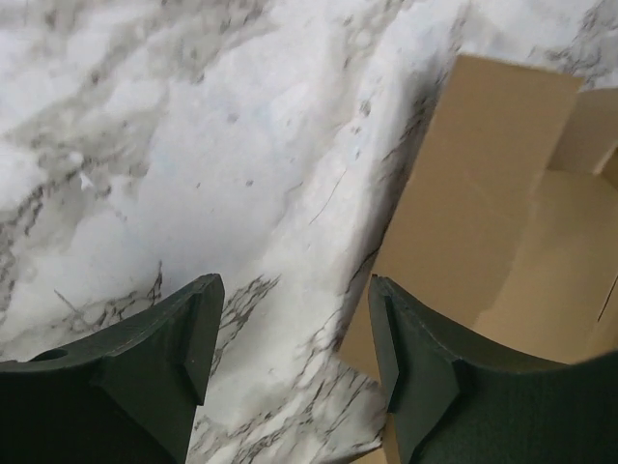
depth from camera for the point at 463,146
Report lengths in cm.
roughly 18.8 centimeters
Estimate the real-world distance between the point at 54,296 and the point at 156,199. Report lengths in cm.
roughly 5.5 centimeters
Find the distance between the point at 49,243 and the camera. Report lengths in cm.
roughly 14.4 centimeters
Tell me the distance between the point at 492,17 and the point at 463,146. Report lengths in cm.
roughly 11.7 centimeters
